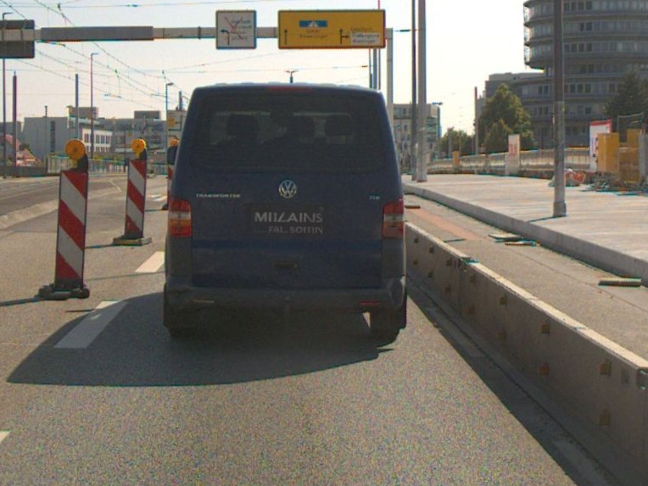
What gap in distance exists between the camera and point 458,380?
30.2 feet

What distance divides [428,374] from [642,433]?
9.19ft

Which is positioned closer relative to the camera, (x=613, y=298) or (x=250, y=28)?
(x=613, y=298)

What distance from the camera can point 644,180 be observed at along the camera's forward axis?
36.5 metres

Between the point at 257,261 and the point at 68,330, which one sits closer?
the point at 257,261

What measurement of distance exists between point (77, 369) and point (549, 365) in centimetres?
311

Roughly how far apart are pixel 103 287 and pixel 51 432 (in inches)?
280

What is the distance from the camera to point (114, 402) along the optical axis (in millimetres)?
8120

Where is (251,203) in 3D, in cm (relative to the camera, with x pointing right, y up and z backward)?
(-52, 27, -985)

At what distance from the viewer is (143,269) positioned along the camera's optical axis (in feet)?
54.0

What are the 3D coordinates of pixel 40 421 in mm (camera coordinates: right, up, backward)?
(-1551, -926, -7553)

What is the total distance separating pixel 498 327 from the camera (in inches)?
415

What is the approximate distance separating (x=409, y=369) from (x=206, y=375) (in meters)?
1.40

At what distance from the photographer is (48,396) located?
8.26m

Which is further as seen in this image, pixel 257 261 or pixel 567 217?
pixel 567 217

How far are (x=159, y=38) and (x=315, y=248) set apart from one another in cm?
6527

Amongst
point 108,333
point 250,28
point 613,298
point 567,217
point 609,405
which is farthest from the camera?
point 250,28

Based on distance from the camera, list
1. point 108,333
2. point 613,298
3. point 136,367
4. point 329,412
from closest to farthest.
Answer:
1. point 329,412
2. point 136,367
3. point 108,333
4. point 613,298

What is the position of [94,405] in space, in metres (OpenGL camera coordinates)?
(-1.33, -0.89, -8.00)

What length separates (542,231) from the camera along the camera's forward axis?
916 inches

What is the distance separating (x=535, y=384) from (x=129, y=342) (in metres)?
3.33

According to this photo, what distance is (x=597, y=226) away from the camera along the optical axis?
2217 centimetres

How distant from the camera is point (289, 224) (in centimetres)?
994
